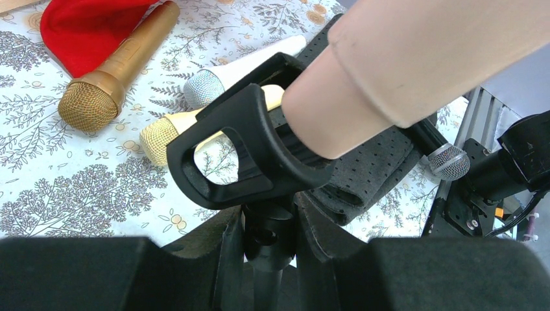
From the gold microphone seen at (x=117, y=65) to the spot at (x=20, y=150) it is 0.12 m.
By my estimate, the black microphone seen at (x=447, y=160) is 0.39 m from the camera.
In this image, the depth of the gold microphone seen at (x=117, y=65) is roughly 0.29 m.
Along the camera's viewing axis, the spot at (x=525, y=134) is 0.34 m out.
By my estimate, the spot at (x=91, y=115) is 0.25 m from the camera.
The spot at (x=439, y=189) sits 0.41 m from the camera.
The segment joining the spot at (x=91, y=115) and the black microphone seen at (x=447, y=160) has a length of 0.43 m.
From where the picture was taken, the spot at (x=93, y=96) is about 0.25 m away.
